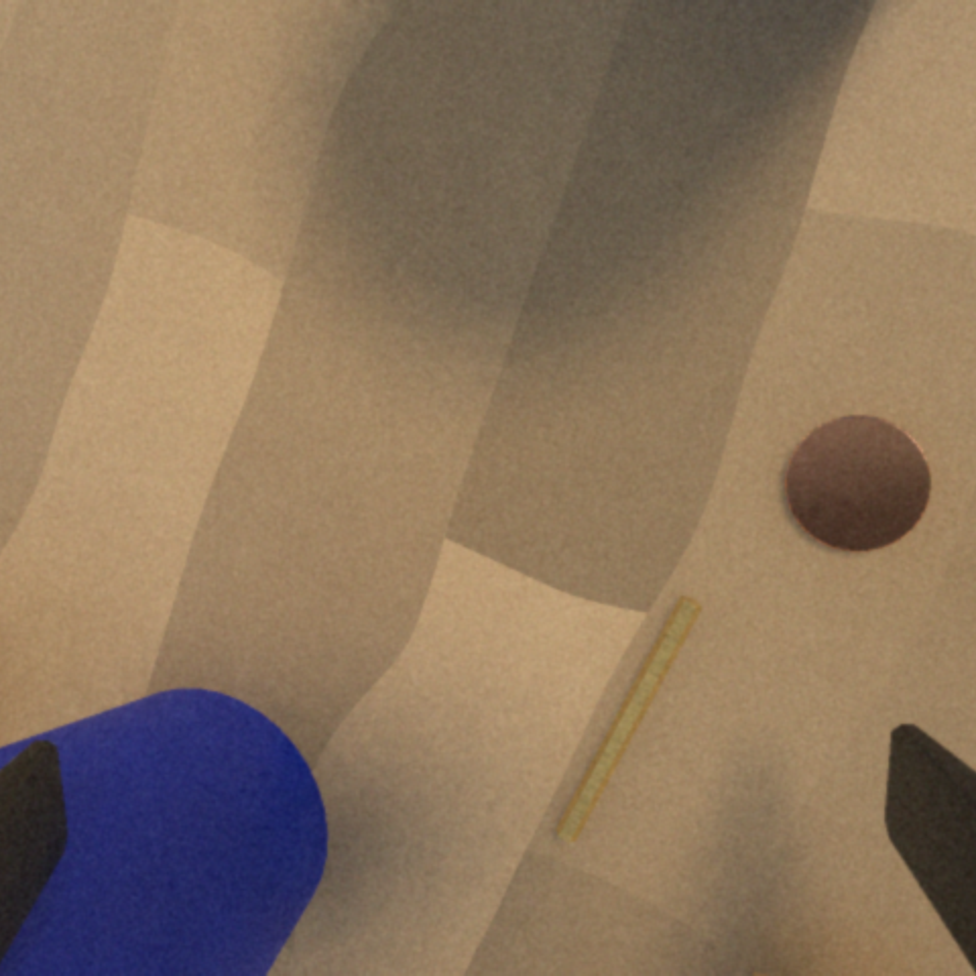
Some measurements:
**Tell me how far the end effector's fingertips are from the driver bit. Measure in cm. Round it.**
roughly 5 cm

**Tell me whether the jaws would still fall short of the coin once pushed 9.3 cm along their axis.**
No

**Q: how far are the fingertips from the cup, in cm? Round it.**
Something like 5 cm.

**Using the camera on my hand, how far up or down is the coin from where I point, in cm? Round it.**
3 cm up in the tool frame.

**How far must the arm move sideways so the gripper is aligned with the coin, in cm? Round it.**
It comes to 6 cm to the right.

**What translation, sideways and vertical only, points the jaws at the point at (916, 253), in cm? Round it.**
Shift 6 cm to the right and 6 cm up.

